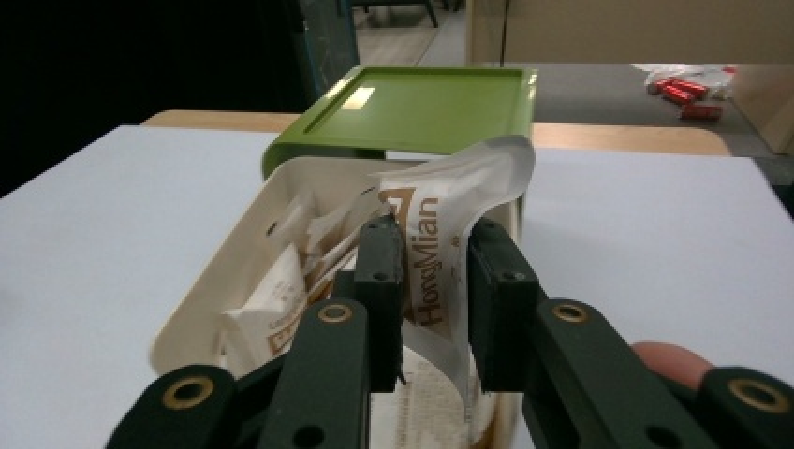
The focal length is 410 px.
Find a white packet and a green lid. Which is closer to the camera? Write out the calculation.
White packet: at (444, 208), depth ≈ 9.7 cm
Green lid: at (420, 109), depth ≈ 25.2 cm
Comparison: 9.7 < 25.2
Closer: white packet
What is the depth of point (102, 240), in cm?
39.6
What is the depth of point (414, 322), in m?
0.104
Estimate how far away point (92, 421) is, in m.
0.253
